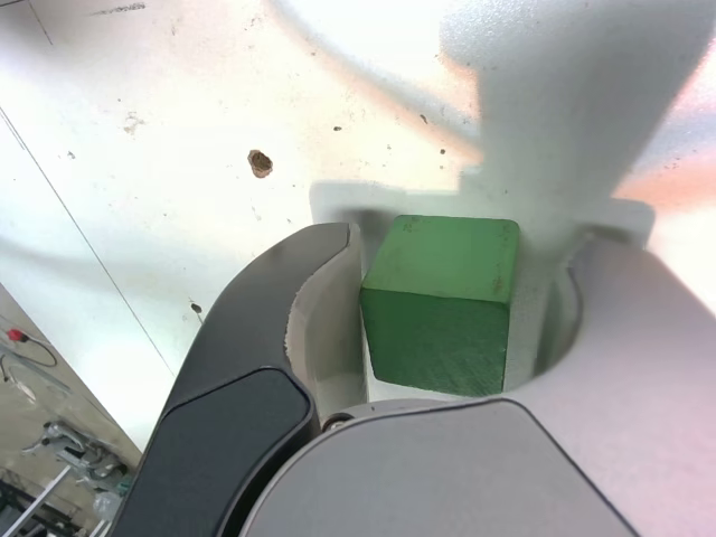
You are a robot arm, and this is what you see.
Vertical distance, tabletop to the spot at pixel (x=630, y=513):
97mm
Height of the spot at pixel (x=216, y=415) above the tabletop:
97mm
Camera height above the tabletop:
126mm
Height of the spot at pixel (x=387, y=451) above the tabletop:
97mm
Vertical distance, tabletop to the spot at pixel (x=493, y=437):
92mm
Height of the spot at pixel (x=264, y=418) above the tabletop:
95mm
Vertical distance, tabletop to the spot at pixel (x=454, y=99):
0mm
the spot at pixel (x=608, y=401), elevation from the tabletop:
81mm
